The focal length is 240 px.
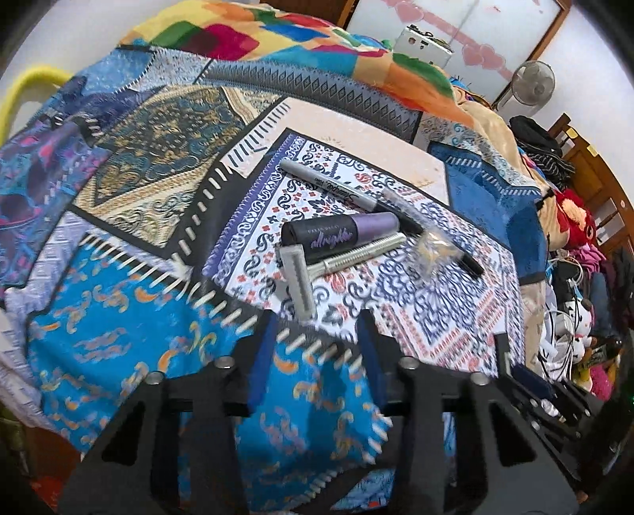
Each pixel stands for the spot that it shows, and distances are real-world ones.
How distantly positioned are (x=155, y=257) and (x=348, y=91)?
0.350 m

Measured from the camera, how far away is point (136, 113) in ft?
0.626

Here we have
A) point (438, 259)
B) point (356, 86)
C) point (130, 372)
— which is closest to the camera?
point (130, 372)

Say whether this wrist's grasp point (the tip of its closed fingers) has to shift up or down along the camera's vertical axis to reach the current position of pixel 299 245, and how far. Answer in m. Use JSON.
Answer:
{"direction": "up", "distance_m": 0.041}

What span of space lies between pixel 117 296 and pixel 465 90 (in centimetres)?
131.3

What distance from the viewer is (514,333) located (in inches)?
7.47

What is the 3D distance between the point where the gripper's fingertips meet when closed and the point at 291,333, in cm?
1.9

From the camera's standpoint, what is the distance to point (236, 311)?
133 mm

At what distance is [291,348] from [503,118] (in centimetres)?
224.5

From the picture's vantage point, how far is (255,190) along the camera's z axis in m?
0.175

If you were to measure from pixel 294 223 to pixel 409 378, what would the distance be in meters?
0.103

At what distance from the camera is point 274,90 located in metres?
0.328

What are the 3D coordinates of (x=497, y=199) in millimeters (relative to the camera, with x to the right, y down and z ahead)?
(336, -106, 356)

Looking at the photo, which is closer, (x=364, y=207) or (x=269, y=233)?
(x=269, y=233)

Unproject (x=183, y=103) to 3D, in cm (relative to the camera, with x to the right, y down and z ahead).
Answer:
(-15.9, -18.1, 21.4)

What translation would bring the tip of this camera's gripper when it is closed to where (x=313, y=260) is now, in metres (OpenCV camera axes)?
(-0.002, -0.032, 0.019)

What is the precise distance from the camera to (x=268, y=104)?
0.773 ft

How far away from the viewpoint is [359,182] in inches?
8.35

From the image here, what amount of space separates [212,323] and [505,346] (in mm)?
257

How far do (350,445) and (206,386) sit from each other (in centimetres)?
10.3

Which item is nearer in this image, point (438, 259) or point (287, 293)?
point (287, 293)

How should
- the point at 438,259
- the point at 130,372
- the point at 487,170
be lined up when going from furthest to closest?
the point at 487,170 → the point at 438,259 → the point at 130,372

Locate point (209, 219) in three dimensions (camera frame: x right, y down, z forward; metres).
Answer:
(-0.073, -0.024, 0.151)

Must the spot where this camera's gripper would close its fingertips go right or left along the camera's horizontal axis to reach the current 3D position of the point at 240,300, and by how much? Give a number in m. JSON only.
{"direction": "left", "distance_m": 0.045}

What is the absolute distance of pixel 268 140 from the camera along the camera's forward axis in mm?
205

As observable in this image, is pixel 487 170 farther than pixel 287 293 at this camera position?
Yes

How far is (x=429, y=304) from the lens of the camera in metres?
0.174
